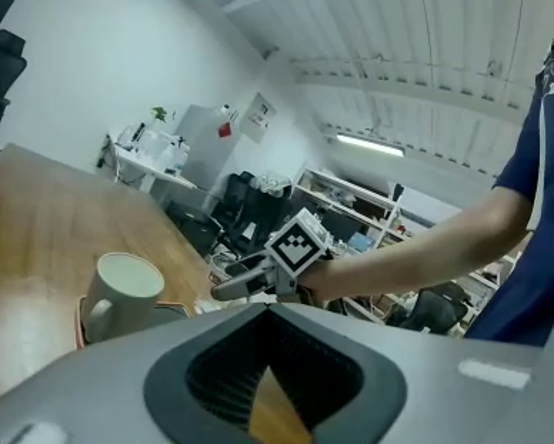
<question>What distance separates the mug at column 123, row 291 from the camera? Reply in plain English.</question>
<answer>The mug at column 123, row 291 sits about 0.20 m away.</answer>
<question>Check which of point column 122, row 324 and point column 163, row 199 is farther from the camera. Reply in plain English.</question>
<answer>Point column 163, row 199, by depth.</answer>
<question>What's the depth of point column 313, row 97 in this frame? Reply in plain English.</question>
<answer>3.58 m or so.</answer>
